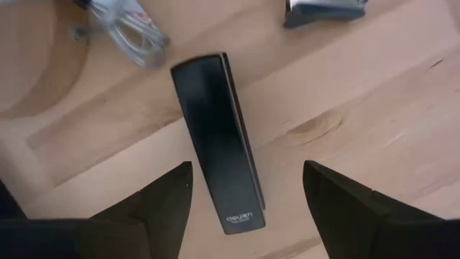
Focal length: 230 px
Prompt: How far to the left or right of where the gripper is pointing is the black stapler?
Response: left: 1.6 centimeters

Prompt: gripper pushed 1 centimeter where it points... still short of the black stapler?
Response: yep

